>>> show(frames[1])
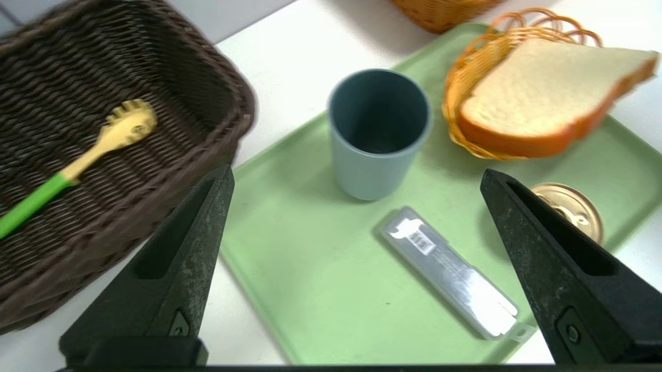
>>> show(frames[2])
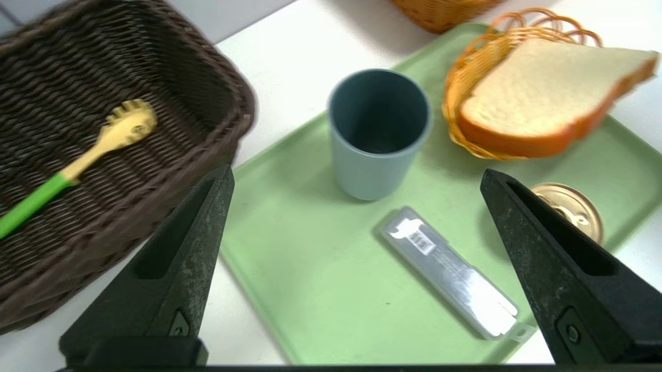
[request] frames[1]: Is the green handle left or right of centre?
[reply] left
